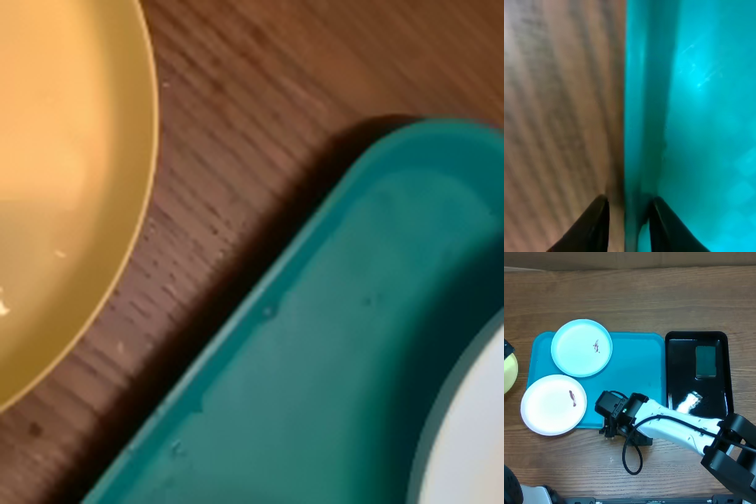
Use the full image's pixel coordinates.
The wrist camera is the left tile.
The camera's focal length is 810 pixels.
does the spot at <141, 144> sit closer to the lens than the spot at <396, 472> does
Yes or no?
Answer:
yes
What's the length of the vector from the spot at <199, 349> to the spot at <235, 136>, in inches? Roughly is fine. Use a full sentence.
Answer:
The spot at <199, 349> and the spot at <235, 136> are 3 inches apart.
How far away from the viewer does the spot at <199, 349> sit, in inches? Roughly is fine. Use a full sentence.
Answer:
The distance between the camera and the spot at <199, 349> comes out to 10 inches.
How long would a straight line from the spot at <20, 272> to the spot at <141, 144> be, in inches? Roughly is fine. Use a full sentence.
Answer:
The 3D distance between the spot at <20, 272> and the spot at <141, 144> comes to 2 inches.
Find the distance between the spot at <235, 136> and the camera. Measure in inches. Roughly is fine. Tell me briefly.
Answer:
The depth of the spot at <235, 136> is 10 inches.
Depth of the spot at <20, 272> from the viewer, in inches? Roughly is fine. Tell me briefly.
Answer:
The depth of the spot at <20, 272> is 9 inches.
